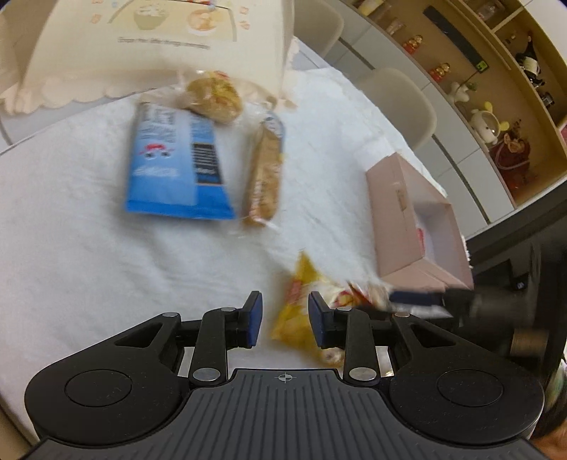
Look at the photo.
Is there a long wrapped cracker sleeve in view? Reply YES or NO. YES
If I'm looking through this camera, how far away is pixel (110, 385) (cm)? about 4.9 centimeters
